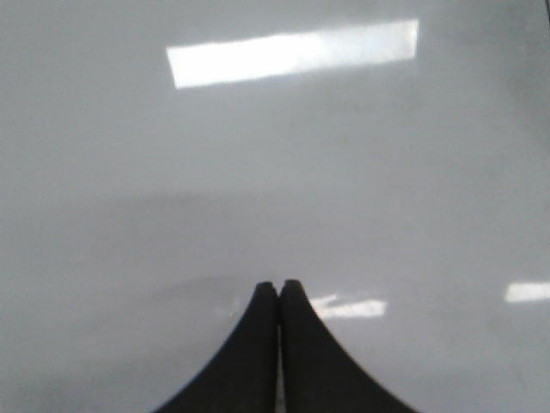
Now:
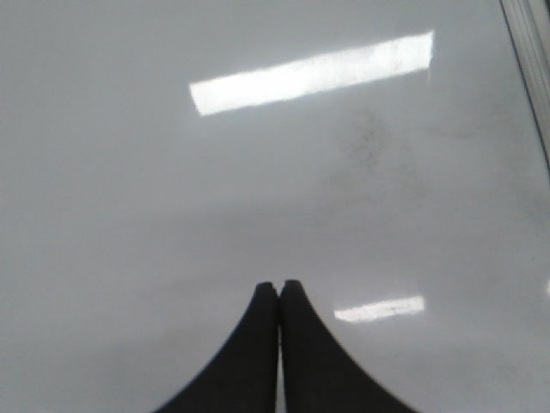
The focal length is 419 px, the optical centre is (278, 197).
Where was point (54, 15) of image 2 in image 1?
out of view
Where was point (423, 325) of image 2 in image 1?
[404, 258]
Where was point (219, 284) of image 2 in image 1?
[168, 194]
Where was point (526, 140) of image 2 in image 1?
[539, 61]
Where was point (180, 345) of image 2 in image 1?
[113, 261]
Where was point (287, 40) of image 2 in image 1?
out of view
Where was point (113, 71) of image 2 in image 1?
out of view
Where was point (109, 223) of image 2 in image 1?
[37, 110]
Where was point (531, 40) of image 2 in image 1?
out of view
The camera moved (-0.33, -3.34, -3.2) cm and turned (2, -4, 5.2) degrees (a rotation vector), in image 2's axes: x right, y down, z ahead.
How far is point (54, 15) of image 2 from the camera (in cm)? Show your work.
In image 1: out of view, so can't triangulate
Estimated depth ≈ 23.4 cm
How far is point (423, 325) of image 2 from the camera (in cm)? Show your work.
In image 1: (404, 258)
Lens distortion: small
Without the rotation = (404, 258) rotated by (-2, 4, -5.2) degrees = (443, 261)
Disparity in y = 261 - 325 = -64 px
Pixels from centre = 261 - 197 = 64 px
Depth = (focal length · move down - pixels from centre · move ahead) / disparity = (419 · (-3.34) - 64 · (-3.2)) / (-64) = (-1399.46 - (-204.8)) / (-64) = -1194.66 / (-64) = 18.7 cm
